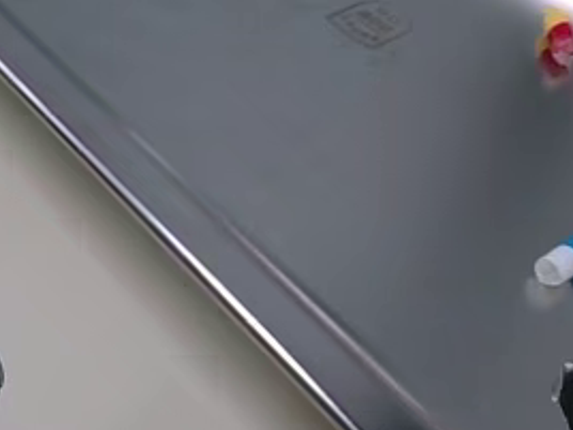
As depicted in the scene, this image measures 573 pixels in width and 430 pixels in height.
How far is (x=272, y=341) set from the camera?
142 mm

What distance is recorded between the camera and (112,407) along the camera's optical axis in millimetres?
154

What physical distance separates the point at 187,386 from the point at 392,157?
8.4cm

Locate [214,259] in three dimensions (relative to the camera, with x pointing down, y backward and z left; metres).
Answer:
(0.009, -0.156, 0.014)

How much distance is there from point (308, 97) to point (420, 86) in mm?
31

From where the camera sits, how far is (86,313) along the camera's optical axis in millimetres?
169

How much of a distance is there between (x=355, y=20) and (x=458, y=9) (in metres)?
0.033

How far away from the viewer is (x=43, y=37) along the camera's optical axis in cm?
23.4

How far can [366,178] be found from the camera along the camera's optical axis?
0.206 metres

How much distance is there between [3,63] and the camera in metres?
0.192

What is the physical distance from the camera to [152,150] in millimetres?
205

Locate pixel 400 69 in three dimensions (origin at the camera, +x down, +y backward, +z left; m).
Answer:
(-0.039, -0.239, -0.031)

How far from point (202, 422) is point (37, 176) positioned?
0.077m

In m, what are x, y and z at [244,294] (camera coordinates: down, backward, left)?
(0.014, -0.150, 0.008)

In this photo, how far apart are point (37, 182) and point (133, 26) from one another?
6.7cm

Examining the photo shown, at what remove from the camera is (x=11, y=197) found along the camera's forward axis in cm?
19.0

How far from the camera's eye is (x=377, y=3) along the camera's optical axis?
0.855 feet

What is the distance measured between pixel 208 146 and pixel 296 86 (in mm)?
34
